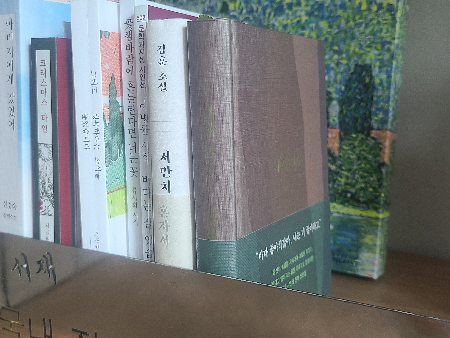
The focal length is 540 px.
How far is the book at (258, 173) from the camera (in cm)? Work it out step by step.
Edges: (254, 26), (263, 283)
True span ~ 14.7 cm
Apparent span = sqrt((263 - 254)**2 + (283 - 26)**2) = 257 px
Distance from the camera = focal length * true span / apparent span = 540 * 14.7 / 257 = 30.9 cm
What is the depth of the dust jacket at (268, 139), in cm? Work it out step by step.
Edges: (253, 25), (261, 283)
True span ~ 14.8 cm
Apparent span = sqrt((261 - 253)**2 + (283 - 25)**2) = 258 px
Distance from the camera = focal length * true span / apparent span = 540 * 14.8 / 258 = 31.0 cm
